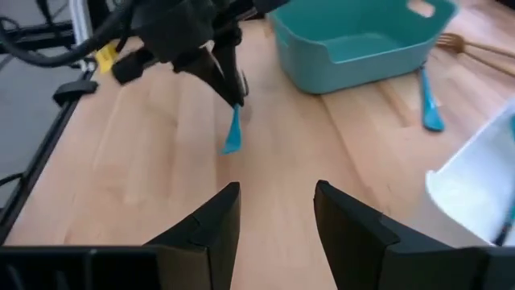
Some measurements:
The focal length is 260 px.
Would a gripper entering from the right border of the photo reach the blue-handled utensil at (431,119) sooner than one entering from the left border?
yes

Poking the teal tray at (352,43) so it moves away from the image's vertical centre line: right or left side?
left

